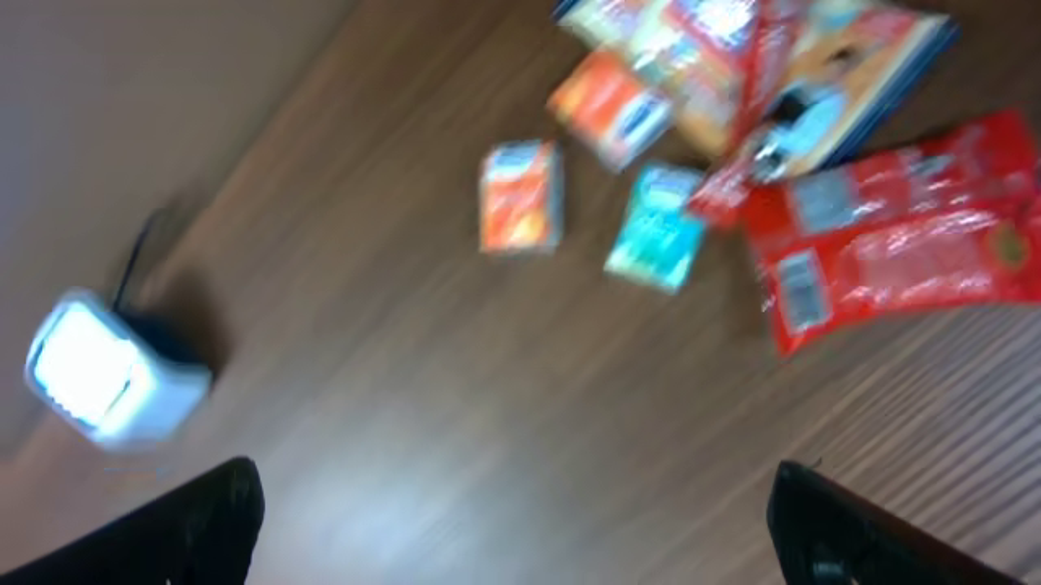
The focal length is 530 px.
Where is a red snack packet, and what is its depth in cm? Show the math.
Pixel: (952, 257)
Edges: (895, 221), (914, 310)
Apparent span = √((914 - 895)² + (310 - 221)²) = 91 px
Physical span ≈ 5.2 cm
Distance = focal length × physical span / apparent span = 530 × 5.2 / 91 = 30.3 cm
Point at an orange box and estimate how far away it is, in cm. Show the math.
Pixel: (522, 213)
Edges: (521, 143), (521, 251)
Apparent span = 251 - 143 = 108 px
Physical span ≈ 7.9 cm
Distance = focal length × physical span / apparent span = 530 × 7.9 / 108 = 38.8 cm
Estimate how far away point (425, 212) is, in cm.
44.5
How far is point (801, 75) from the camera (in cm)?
32.0
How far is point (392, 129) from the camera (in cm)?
46.4
